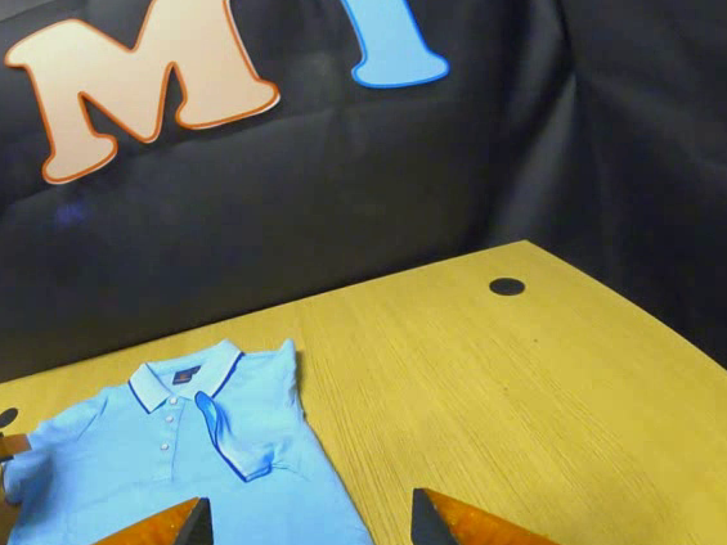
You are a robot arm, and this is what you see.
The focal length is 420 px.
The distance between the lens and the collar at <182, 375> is 49.0 cm.
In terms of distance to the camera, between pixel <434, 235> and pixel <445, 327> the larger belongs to pixel <434, 235>.
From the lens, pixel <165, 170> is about 51.8 cm away.
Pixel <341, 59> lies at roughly 54.6 cm from the camera.
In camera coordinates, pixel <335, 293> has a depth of 65.5 cm.
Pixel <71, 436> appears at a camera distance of 38.8 cm.
